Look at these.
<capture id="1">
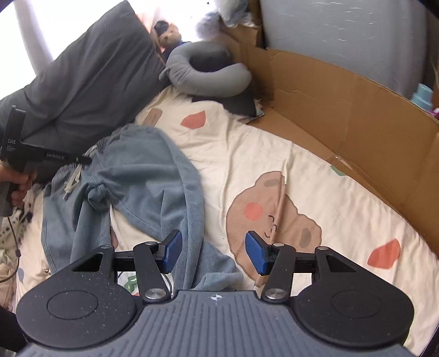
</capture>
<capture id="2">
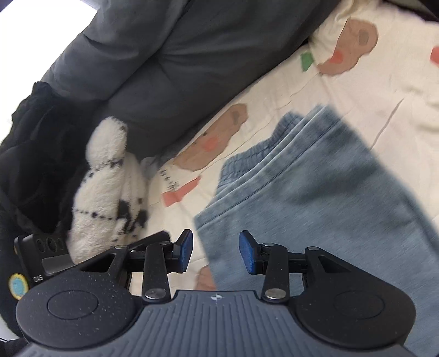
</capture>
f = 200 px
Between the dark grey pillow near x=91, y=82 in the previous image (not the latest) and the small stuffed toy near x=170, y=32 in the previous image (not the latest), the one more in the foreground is the dark grey pillow.
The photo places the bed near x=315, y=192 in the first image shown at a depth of 38.4 centimetres.
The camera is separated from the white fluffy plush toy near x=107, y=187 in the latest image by 38.6 centimetres.
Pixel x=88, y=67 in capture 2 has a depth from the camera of 33.0 centimetres.
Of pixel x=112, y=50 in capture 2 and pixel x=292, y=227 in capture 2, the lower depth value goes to pixel x=292, y=227 in capture 2.
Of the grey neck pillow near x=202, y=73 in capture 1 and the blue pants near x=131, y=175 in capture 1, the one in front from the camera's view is the blue pants.
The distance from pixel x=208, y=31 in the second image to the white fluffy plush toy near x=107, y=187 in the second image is 38.1 centimetres.
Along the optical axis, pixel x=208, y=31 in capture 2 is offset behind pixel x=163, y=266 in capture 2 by 23.6 centimetres.
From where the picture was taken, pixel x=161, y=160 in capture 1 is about 50.8 centimetres away.
